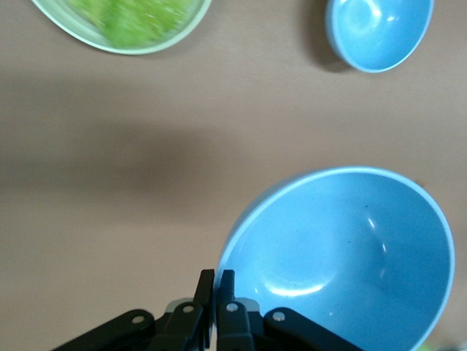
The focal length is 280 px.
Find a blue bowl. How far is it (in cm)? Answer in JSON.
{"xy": [373, 34], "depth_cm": 38.4}
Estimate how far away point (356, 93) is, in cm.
42.2
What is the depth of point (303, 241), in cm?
18.1
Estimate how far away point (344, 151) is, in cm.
45.3
